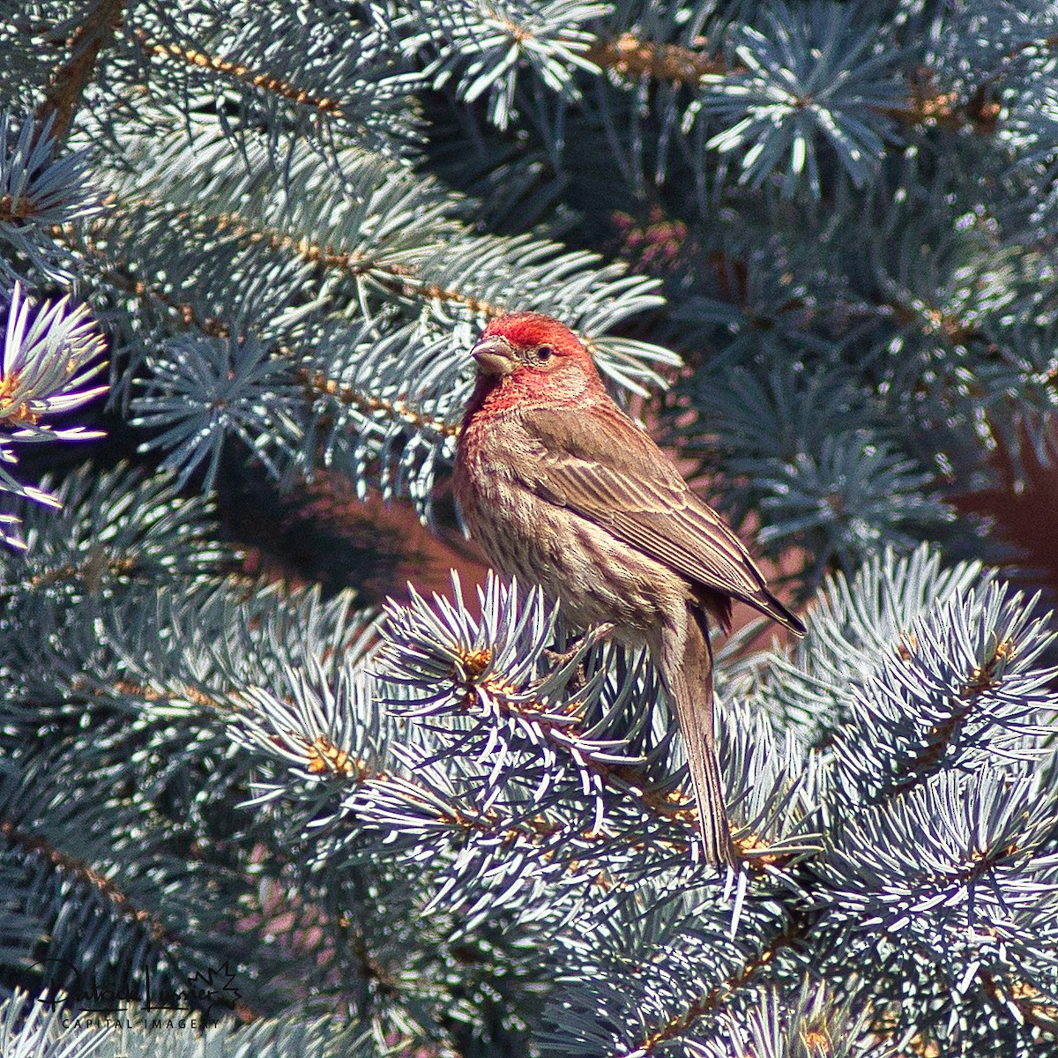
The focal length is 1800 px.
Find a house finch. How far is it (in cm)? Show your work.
Location: (603, 524)
Endpoints: (485, 333), (730, 858)
Size in the image = sqrt((730 - 485)**2 + (858 - 333)**2) = 579 px
True size ~ 13.2 cm
Depth = focal length * true size / size in the image = 1800 * 13.2 / 579 = 41.0 cm
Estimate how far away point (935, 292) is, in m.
0.41
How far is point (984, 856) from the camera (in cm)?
29.3
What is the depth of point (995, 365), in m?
0.41
